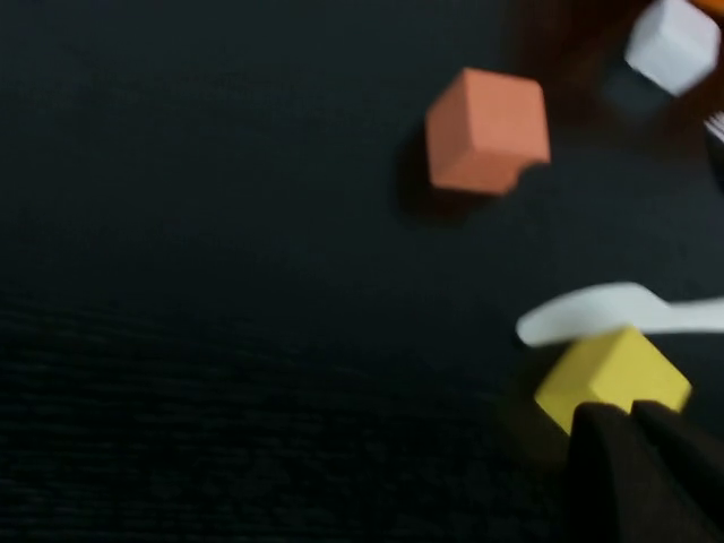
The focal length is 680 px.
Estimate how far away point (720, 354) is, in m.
0.325
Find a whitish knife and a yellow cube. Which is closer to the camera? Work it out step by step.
Whitish knife: at (611, 315), depth: about 30.0 cm
Yellow cube: at (611, 378), depth: about 25.1 cm
Compare the depths: 25.1 < 30.0
Answer: yellow cube
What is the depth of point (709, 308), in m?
0.325
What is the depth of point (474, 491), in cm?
25.7
